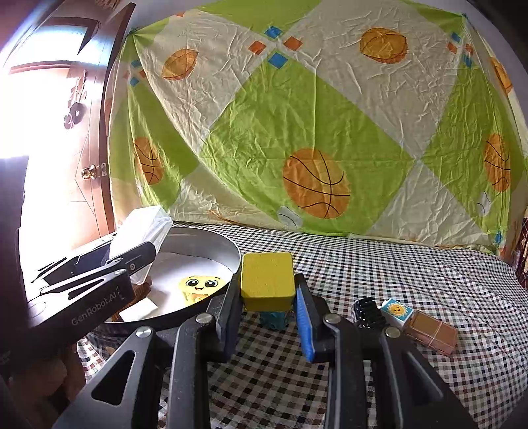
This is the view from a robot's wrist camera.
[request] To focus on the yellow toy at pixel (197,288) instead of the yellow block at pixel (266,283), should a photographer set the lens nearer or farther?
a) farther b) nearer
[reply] a) farther
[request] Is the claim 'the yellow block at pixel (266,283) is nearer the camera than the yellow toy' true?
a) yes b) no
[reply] a) yes
